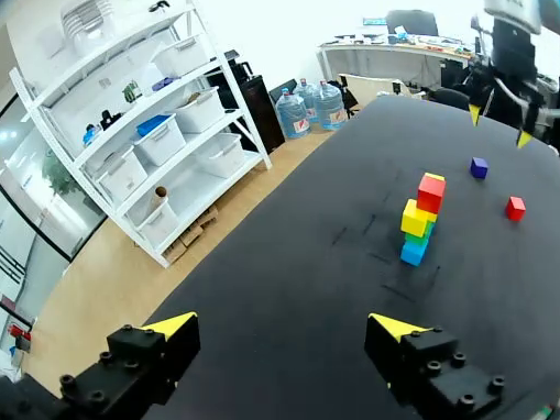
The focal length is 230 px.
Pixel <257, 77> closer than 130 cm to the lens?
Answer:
No.
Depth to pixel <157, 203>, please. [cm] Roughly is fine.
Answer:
130 cm or so.
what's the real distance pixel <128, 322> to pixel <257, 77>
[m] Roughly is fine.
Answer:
2.04 m
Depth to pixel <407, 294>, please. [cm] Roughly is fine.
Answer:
Estimated at 26 cm.
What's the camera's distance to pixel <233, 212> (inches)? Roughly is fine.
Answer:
Close to 63 in.
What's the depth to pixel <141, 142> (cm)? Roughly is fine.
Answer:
It's roughly 110 cm from the lens.
